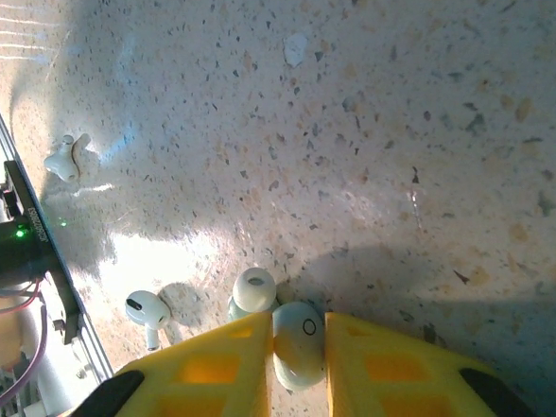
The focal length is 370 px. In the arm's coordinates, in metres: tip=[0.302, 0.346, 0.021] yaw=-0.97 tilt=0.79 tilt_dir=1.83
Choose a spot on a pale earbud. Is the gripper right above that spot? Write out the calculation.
Pale earbud: at (255, 289)
Going straight down, the gripper lands at: (299, 331)
Error right in the image ≈ -0.017 m
Error up in the image ≈ 0.005 m
Image right, in the arm's axes = (cos(yaw), sin(yaw)) = (cos(-0.97), sin(-0.97)) = (0.565, -0.825)
Image up, in the arm's axes = (-sin(yaw), cos(yaw)) = (0.825, 0.565)
Move = error right * image right + error up * image up = -0.017 * (0.565, -0.825) + 0.005 * (0.825, 0.565) = (-0.005, 0.017) m
Target = tip + move = (0.302, 0.346) + (-0.005, 0.017) = (0.297, 0.363) m
Length of the move = sqrt((-0.005)^2 + 0.017^2) = 0.018 m
Lined up (within 0.02 m)? 0.018 < 0.02, so yes
